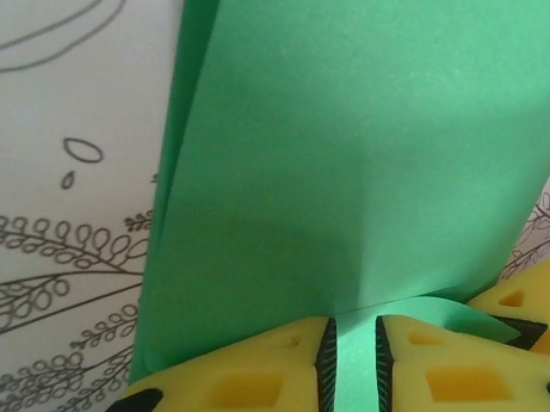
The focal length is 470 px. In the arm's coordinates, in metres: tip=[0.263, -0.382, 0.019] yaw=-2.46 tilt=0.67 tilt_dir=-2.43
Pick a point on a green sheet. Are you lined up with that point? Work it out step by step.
Green sheet: at (414, 93)
Spot straight below the gripper: (347, 327)
Error right in the image ≈ 0.015 m
Error up in the image ≈ 0.047 m
Image right, in the arm's axes = (cos(yaw), sin(yaw)) = (cos(-2.46), sin(-2.46)) = (-0.777, -0.630)
Image up, in the arm's axes = (-sin(yaw), cos(yaw)) = (0.630, -0.777)
Move = error right · image right + error up · image up = 0.015 · (-0.777, -0.630) + 0.047 · (0.630, -0.777) = (0.018, -0.046) m
New position = tip + move = (0.263, -0.382) + (0.018, -0.046) = (0.281, -0.428) m
Distance to move = √(0.018² + (-0.046)²) = 0.049 m
Lined up (within 0.02 m)? 0.049 ≥ 0.02, so no
